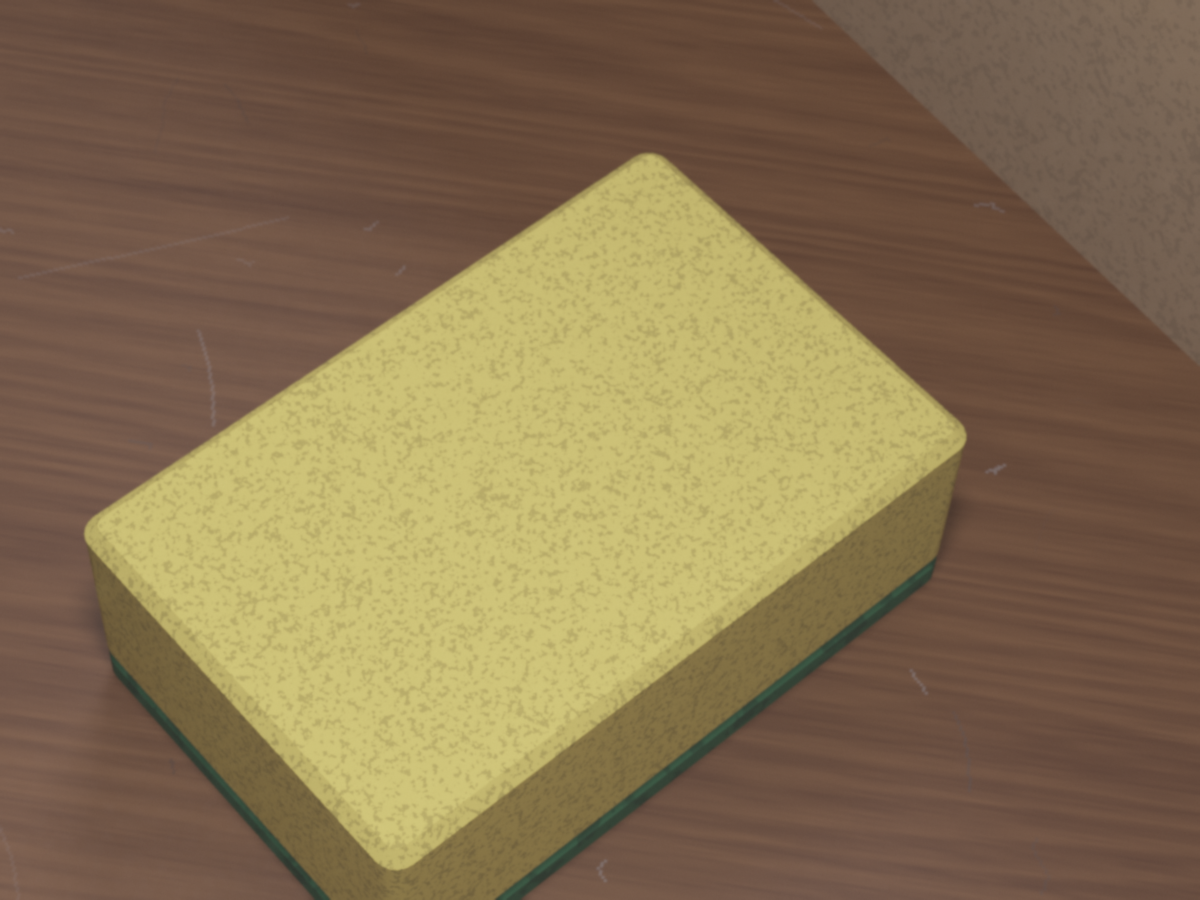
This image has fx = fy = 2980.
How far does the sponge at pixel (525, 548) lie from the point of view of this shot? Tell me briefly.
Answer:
Roughly 0.417 m.
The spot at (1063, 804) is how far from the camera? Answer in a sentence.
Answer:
It's about 0.442 m away.
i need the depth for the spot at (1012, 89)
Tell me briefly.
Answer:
Depth: 0.491 m.
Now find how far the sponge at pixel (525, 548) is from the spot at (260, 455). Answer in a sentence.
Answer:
My estimate is 0.041 m.
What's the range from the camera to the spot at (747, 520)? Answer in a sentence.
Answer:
That's 0.420 m.
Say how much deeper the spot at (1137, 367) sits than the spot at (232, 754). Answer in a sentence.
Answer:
The spot at (1137, 367) sits 0.068 m further back.
